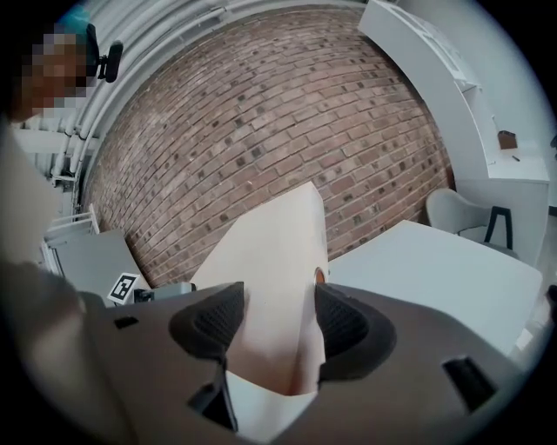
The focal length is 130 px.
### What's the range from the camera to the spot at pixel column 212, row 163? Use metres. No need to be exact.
0.54 metres

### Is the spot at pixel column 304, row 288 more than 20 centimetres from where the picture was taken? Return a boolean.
false

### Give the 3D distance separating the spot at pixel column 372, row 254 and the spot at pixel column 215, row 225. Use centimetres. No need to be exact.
70 centimetres

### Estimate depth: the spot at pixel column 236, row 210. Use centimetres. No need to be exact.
57 centimetres

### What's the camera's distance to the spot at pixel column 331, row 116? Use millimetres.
470 millimetres

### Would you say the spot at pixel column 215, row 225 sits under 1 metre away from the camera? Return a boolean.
true

